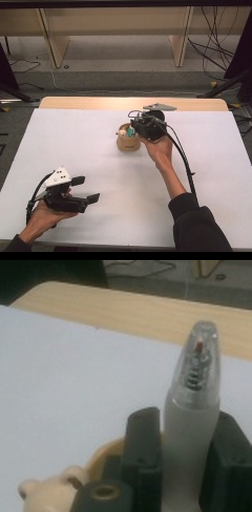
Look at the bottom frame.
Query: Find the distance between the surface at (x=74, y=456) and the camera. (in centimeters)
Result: Somewhere near 26.0 centimeters.
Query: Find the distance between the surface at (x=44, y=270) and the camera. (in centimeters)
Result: Somewhere near 134.9 centimeters.
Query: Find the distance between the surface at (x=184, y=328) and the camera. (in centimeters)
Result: Somewhere near 37.3 centimeters.
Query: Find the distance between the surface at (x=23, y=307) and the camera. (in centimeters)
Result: Somewhere near 49.6 centimeters.
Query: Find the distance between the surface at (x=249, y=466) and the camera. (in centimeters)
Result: Somewhere near 7.0 centimeters.
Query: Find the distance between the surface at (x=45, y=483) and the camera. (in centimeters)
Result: Somewhere near 9.9 centimeters.
